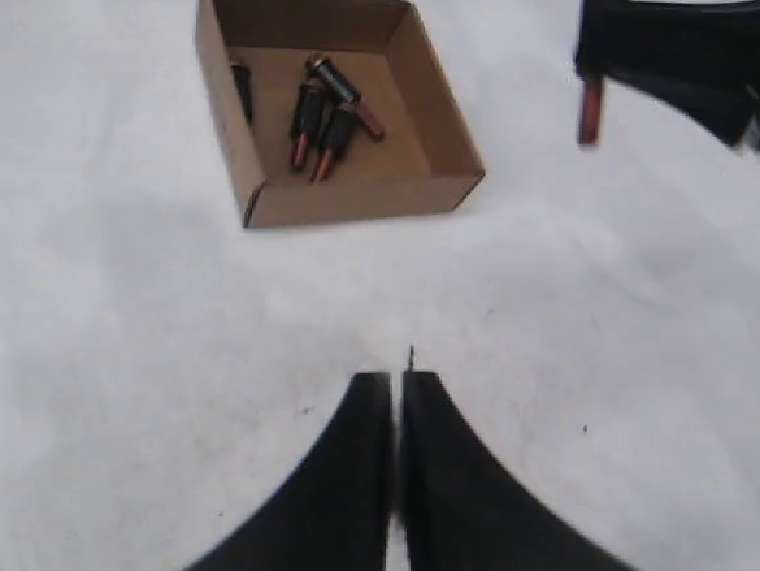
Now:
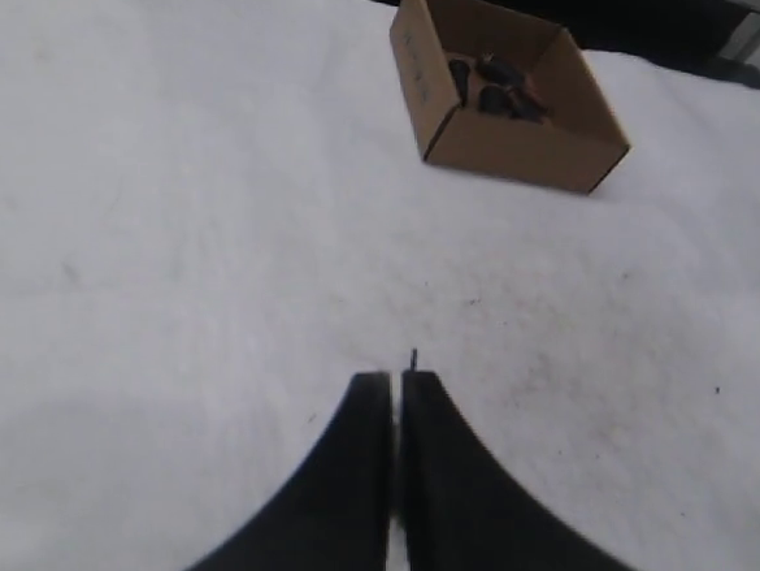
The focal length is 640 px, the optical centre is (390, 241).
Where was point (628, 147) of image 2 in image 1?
[484, 172]
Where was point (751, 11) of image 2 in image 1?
out of view
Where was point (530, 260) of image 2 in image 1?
[376, 327]
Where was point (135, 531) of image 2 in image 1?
out of view
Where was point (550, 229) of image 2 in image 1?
[403, 272]
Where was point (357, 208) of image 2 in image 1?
[156, 324]
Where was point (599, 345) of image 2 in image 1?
hidden
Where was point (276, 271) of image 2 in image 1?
[47, 457]
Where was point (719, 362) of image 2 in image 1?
[585, 393]
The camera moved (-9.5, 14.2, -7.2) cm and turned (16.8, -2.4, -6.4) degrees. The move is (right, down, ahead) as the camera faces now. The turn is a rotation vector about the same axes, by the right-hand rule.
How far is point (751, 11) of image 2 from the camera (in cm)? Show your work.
Match in image 1: out of view, so can't triangulate
Estimated depth ≈ 73.9 cm
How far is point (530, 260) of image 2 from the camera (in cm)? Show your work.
Match in image 1: (376, 327)
Lens distortion: small
Without the rotation = (376, 327) rotated by (-16.8, 2.4, 6.4) degrees = (381, 531)
Parallax in y = 531 - 260 = 271 px
Pixels from centre = 531 - 241 = 290 px
Depth = (focal length · move down - pixels from centre · move ahead) / parallax = (640 · 14.2 - 290 · (-7.2)) / 271 = (9088 - (-2088)) / 271 = 11176 / 271 = 41.2 cm
